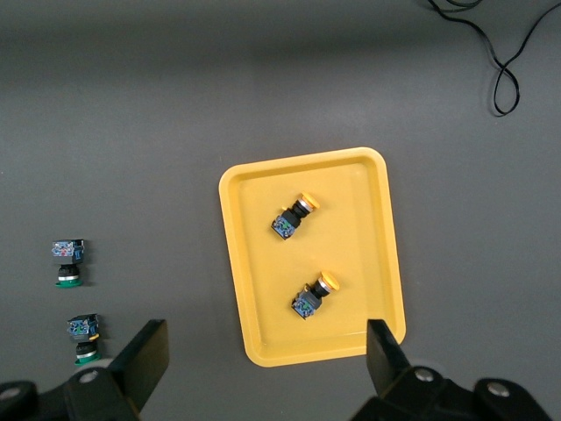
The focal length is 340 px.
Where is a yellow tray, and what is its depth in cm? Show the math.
Position in the image: (345, 239)
Opposite edges: (299, 156), (328, 358)
Span in pixels = √((328 − 299)² + (358 − 156)²) = 204 px
True span ≈ 33.3 cm
Depth = focal length × true span ÷ span in pixels = 340 × 33.3 ÷ 204 = 55.5 cm
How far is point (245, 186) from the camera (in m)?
0.56
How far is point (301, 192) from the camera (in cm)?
56.2
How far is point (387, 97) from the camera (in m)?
0.55
